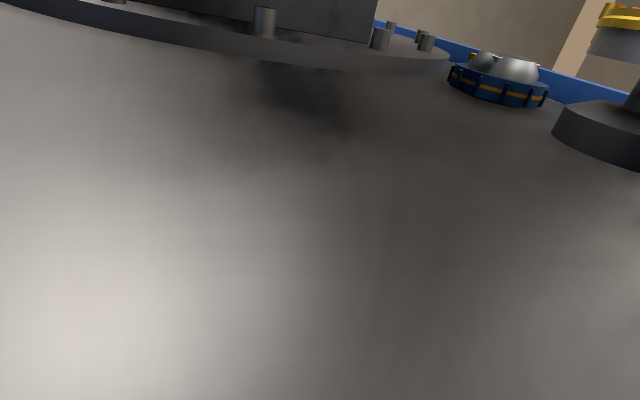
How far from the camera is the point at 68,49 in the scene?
36.1 centimetres

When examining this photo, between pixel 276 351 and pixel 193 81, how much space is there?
0.31 metres

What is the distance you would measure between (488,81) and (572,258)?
1.402 feet

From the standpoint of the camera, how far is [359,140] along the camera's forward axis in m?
0.29

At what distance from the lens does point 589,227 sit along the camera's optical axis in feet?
0.74

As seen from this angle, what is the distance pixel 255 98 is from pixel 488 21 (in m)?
5.20

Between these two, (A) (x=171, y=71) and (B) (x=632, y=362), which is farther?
(A) (x=171, y=71)

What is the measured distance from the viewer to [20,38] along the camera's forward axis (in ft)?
1.19

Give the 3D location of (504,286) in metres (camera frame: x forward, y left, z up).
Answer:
(0.156, -0.082, -0.039)

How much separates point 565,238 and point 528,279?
65 mm

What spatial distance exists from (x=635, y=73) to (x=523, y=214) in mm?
6213

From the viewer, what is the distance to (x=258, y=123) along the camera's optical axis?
277mm

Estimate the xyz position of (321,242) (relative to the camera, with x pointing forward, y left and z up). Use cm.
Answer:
(15.9, -0.1, -1.9)

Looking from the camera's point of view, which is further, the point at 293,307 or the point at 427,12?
the point at 427,12

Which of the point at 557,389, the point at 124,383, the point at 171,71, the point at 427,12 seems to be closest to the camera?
the point at 124,383

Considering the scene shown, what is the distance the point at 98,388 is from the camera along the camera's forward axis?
0.09 metres

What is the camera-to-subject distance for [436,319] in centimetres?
13.1

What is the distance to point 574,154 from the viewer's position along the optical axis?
0.38 metres

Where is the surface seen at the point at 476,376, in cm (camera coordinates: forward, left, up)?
(11.3, -5.0, -5.7)

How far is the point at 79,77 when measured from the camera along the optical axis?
0.957 ft

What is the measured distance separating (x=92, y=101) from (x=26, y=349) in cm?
21.1

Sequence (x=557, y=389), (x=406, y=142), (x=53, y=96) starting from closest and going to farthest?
(x=557, y=389), (x=53, y=96), (x=406, y=142)
